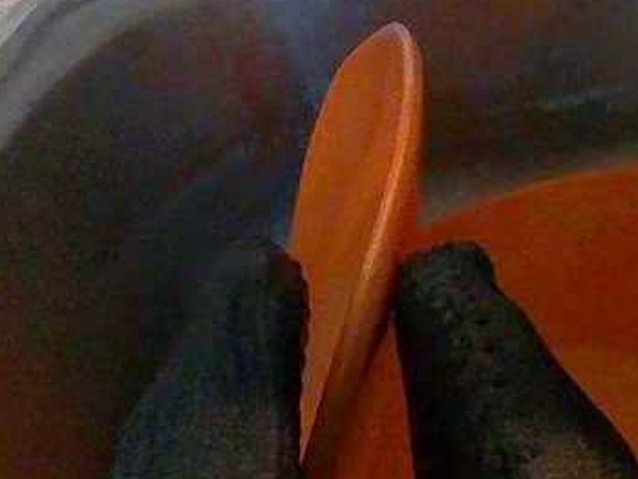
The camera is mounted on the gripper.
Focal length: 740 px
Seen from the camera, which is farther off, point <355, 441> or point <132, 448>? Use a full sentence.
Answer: Looking at point <355, 441> and point <132, 448>, the one further back is point <355, 441>.
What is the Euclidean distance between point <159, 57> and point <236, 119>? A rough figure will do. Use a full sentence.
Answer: A straight line from point <159, 57> to point <236, 119> would be 49 millimeters long.
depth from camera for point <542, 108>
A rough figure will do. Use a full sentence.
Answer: From the viewpoint of this photo, point <542, 108> is 379 millimeters away.
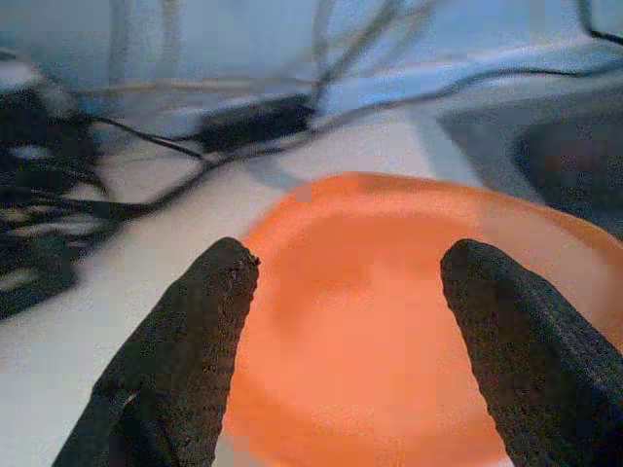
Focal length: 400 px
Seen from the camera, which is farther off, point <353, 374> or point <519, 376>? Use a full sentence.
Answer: Looking at point <353, 374> and point <519, 376>, the one further back is point <353, 374>.
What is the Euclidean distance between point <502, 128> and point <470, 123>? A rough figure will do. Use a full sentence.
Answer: A straight line from point <502, 128> to point <470, 123> would be 33 millimeters long.
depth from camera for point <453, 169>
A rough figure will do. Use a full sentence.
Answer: From the viewpoint of this photo, point <453, 169> is 356 millimeters away.
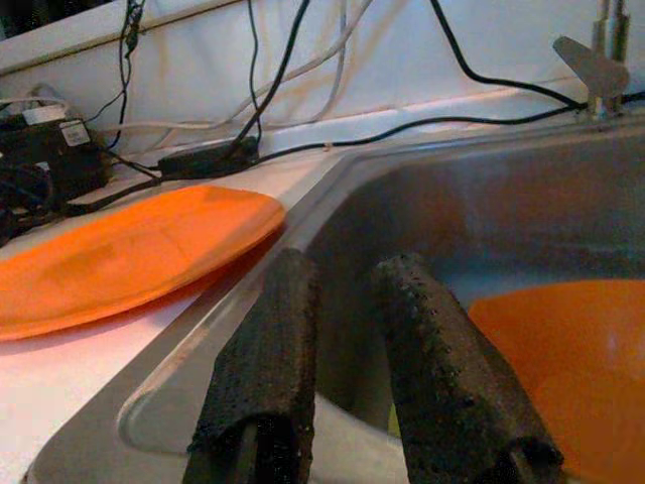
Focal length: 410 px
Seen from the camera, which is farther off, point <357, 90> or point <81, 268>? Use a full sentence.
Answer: Looking at point <357, 90> and point <81, 268>, the one further back is point <357, 90>.
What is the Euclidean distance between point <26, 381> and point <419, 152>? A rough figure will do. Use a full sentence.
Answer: A straight line from point <26, 381> to point <419, 152> would be 373 millimeters long.
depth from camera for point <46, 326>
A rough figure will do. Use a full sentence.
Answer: From the viewpoint of this photo, point <46, 326> is 208 millimeters away.
